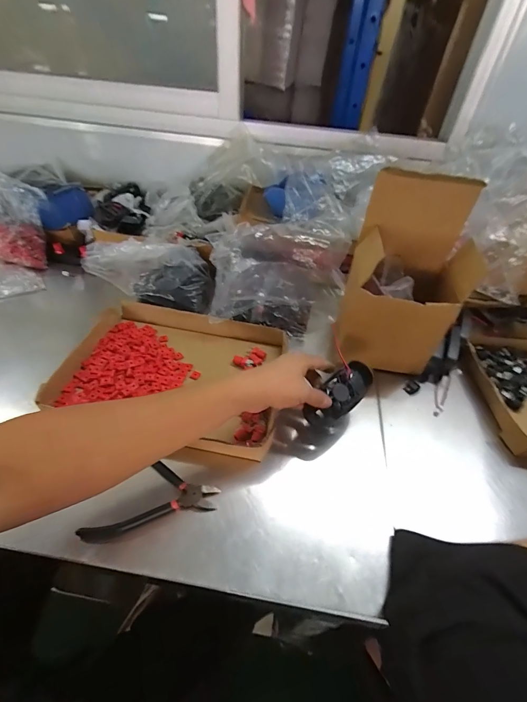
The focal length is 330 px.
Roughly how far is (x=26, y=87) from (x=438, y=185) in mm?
886

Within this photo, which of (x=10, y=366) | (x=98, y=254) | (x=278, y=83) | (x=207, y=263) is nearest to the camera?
(x=98, y=254)

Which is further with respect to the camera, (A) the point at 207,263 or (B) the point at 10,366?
(B) the point at 10,366

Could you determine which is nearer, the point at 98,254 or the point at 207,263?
the point at 98,254

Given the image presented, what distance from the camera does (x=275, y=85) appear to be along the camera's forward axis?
0.866 m

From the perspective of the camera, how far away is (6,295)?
0.633 metres

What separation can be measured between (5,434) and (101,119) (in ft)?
2.705

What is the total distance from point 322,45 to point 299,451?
3.306 ft

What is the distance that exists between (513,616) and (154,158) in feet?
3.404

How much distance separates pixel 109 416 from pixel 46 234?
62.5 centimetres

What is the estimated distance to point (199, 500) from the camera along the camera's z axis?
0.383 m

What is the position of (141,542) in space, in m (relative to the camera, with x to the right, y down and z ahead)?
(-0.131, 0.207, 0.355)

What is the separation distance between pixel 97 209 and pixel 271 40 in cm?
60.0

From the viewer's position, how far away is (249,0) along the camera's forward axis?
65.0cm

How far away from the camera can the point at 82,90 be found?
73.3 cm

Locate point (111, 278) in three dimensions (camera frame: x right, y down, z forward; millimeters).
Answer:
(-282, -134, 615)

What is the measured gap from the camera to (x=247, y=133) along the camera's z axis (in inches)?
29.68

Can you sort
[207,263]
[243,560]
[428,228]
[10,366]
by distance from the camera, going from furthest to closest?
[10,366] → [207,263] → [428,228] → [243,560]

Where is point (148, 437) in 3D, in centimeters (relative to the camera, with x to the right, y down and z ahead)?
(-11.0, 8.4, 31.7)

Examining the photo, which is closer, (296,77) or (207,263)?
(207,263)

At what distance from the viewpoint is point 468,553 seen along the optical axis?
1.095ft

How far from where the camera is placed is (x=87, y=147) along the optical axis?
33.56 inches

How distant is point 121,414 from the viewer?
313mm
